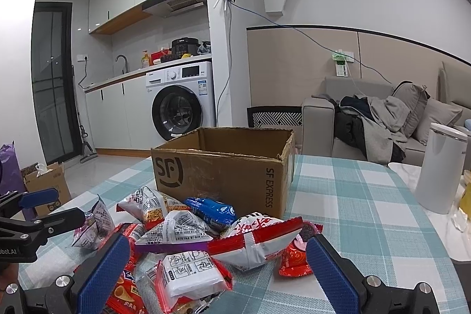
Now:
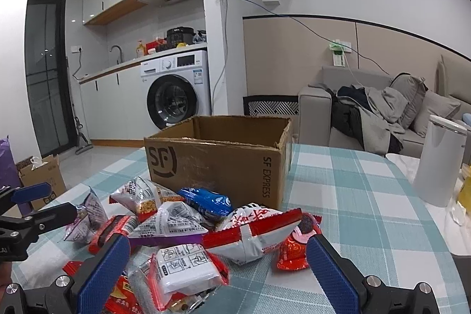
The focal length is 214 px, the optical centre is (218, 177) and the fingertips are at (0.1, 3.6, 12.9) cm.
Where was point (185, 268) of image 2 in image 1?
[191, 273]
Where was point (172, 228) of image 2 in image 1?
[178, 235]
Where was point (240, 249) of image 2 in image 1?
[243, 256]
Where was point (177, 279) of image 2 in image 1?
[183, 284]
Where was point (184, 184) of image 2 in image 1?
[190, 194]
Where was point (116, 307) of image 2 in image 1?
[123, 309]
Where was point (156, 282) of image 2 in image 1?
[162, 286]
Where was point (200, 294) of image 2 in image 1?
[205, 298]
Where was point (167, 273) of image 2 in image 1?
[174, 277]
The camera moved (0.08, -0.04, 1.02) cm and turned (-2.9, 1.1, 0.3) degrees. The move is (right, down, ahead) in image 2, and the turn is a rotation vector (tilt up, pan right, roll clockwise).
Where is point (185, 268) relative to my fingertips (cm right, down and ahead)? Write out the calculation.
In image 1: (191, 273)
Lens distortion: small
With the camera's turn undone = (191, 273) rotated by (2.9, -1.1, -0.3) degrees = (188, 261)
Disparity in y = 261 − 268 = -7 px, too small to triangulate
Depth ≈ 16.1 cm
Right of the camera ≈ -2.7 cm
Down from the camera ≈ 7.4 cm
From the fingertips = (right, down, depth) − fingertips = (-2.7, 7.4, 16.1) − (0.1, 3.6, 12.9) = (-2.8, 3.8, 3.2) cm
Between the fingers? no
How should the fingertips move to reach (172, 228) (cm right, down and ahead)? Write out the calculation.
In image 1: (178, 235)
Lens distortion: small
With the camera's turn undone = (178, 235) rotated by (2.9, -1.1, -0.3) degrees = (175, 224)
Disparity in y = 224 − 228 = -4 px, too small to triangulate
Depth ≈ 20.6 cm
Right of the camera ≈ -4.6 cm
Down from the camera ≈ 5.1 cm
From the fingertips = (right, down, depth) − fingertips = (-4.6, 5.1, 20.6) − (0.1, 3.6, 12.9) = (-4.7, 1.5, 7.7) cm
Between the fingers? no
